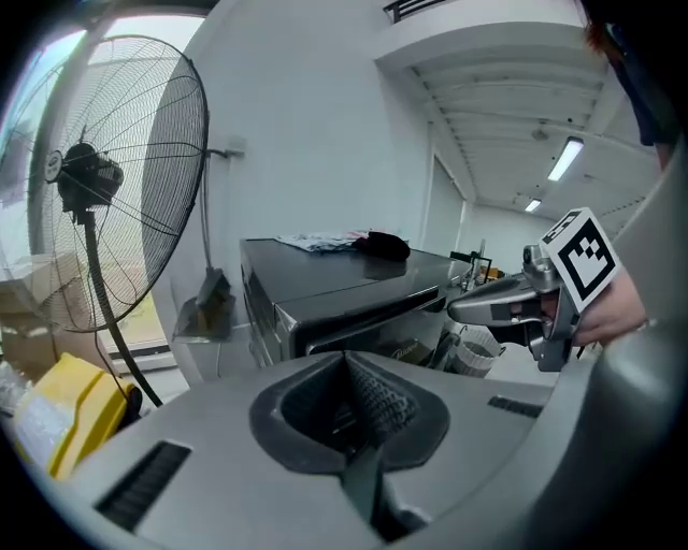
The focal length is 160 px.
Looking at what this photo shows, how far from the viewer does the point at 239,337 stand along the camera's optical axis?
22.15 inches

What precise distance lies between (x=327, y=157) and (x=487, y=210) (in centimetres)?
558.2

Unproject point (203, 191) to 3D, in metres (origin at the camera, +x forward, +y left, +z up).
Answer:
(0.488, 0.549, 0.314)

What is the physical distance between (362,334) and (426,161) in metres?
2.46

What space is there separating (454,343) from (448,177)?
12.785ft

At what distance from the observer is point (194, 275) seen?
0.55 meters

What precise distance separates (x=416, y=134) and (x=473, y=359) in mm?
2317

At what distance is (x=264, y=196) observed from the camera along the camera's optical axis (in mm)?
693

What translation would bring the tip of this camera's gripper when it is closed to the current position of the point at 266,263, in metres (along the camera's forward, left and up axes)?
(0.118, 0.121, 0.064)

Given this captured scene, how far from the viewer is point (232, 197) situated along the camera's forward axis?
1.964 feet

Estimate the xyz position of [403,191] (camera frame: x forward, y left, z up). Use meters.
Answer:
(1.526, -0.637, 0.822)

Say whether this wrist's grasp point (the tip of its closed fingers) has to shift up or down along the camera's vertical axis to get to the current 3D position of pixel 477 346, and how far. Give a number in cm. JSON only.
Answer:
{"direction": "down", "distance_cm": 64.1}

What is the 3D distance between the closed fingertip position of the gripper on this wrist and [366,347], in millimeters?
33

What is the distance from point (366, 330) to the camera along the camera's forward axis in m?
0.14

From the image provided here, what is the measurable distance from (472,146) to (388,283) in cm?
386.7

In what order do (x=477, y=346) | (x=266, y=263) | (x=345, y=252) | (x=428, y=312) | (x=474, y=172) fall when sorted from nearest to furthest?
(x=428, y=312), (x=266, y=263), (x=345, y=252), (x=477, y=346), (x=474, y=172)

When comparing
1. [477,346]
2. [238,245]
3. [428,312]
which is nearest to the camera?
[428,312]

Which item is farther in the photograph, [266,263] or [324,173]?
[324,173]

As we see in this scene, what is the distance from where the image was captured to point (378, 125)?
1040mm

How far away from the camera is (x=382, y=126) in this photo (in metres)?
1.07

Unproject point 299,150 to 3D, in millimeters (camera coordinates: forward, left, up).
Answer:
(728, 226, 636)

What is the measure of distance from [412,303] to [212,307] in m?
0.63

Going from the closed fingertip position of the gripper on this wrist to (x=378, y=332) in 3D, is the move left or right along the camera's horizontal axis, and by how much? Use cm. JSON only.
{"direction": "right", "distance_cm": 2.6}

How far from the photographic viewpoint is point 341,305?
5.51 inches

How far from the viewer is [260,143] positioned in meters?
0.59

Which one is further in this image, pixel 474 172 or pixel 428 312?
pixel 474 172

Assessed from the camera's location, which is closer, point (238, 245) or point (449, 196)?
point (238, 245)
